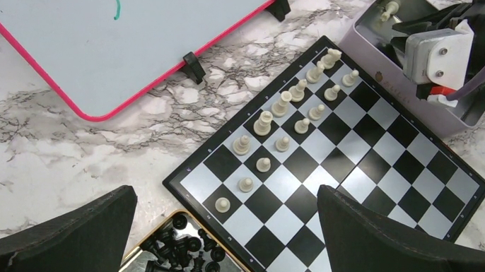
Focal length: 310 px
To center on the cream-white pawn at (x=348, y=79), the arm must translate right.
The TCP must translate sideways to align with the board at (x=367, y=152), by 6.3 inches to the right.
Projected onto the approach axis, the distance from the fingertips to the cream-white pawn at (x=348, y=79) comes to 9.2 inches.
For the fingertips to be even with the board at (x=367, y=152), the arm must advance 6.0 inches.
